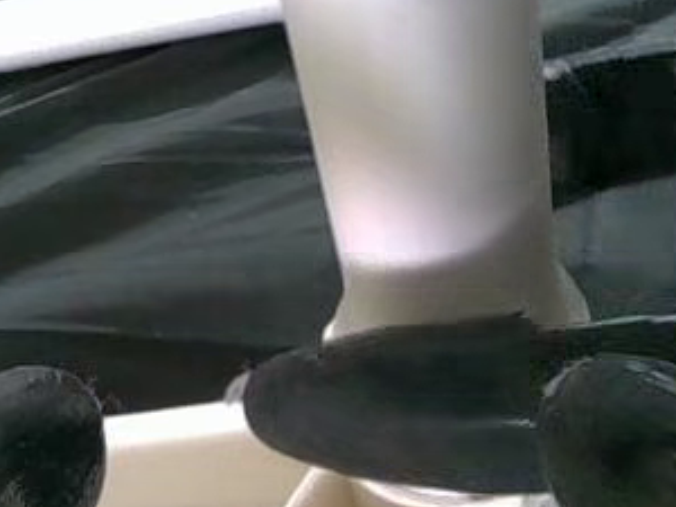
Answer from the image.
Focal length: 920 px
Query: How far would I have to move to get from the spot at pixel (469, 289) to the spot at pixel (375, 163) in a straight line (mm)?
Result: 27 mm.
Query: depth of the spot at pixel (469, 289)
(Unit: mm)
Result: 157 mm.
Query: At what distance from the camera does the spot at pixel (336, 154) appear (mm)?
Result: 153 mm.
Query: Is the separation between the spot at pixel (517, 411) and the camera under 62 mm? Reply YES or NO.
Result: NO.
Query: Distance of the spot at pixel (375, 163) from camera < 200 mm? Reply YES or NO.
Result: YES.
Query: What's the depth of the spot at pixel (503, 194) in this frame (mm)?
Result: 152 mm.
